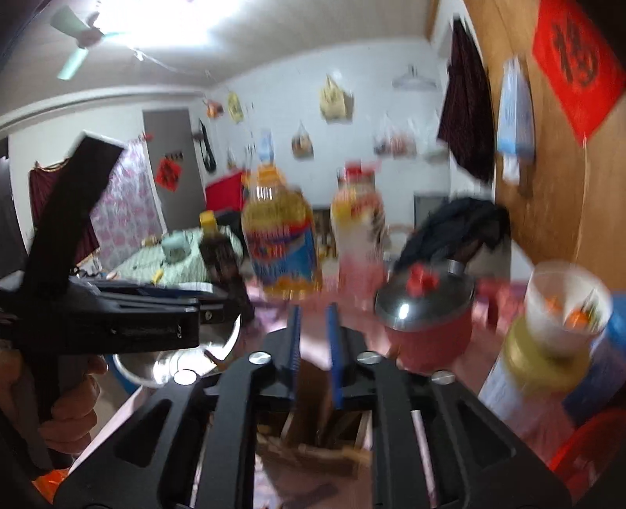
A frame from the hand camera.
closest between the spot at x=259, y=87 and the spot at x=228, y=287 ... the spot at x=228, y=287
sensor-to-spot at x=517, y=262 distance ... 0.66 m
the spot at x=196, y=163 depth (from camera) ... 2.80 m
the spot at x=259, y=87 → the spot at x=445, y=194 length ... 2.31 m
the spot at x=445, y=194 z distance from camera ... 2.11 m
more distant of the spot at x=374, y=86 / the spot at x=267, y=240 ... the spot at x=374, y=86
